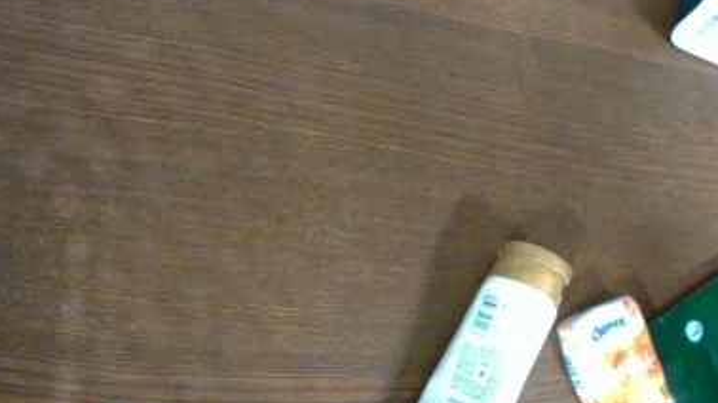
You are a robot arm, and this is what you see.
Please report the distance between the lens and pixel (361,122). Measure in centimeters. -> 40.3 centimeters
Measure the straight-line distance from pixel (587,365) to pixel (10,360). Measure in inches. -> 12.9 inches
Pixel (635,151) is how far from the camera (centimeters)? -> 43.6 centimeters
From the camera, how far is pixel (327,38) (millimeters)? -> 410 millimeters
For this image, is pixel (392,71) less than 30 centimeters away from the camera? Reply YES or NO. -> NO
